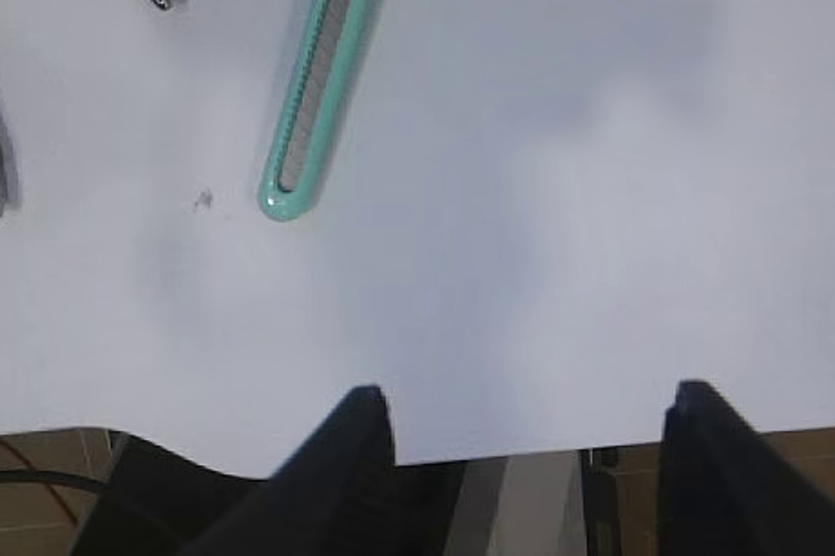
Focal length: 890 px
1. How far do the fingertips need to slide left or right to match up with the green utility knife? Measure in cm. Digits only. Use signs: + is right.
-5.5
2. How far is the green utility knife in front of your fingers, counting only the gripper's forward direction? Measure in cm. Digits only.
16.8
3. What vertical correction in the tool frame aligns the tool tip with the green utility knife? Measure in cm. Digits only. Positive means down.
-0.8
